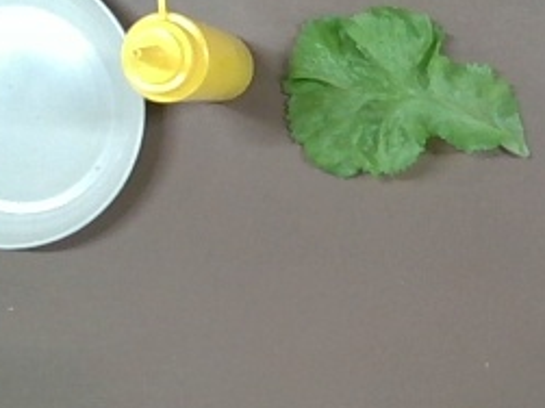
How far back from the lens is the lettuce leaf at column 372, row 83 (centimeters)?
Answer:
About 56.8 cm.
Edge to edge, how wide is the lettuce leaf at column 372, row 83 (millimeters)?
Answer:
My estimate is 143 mm.
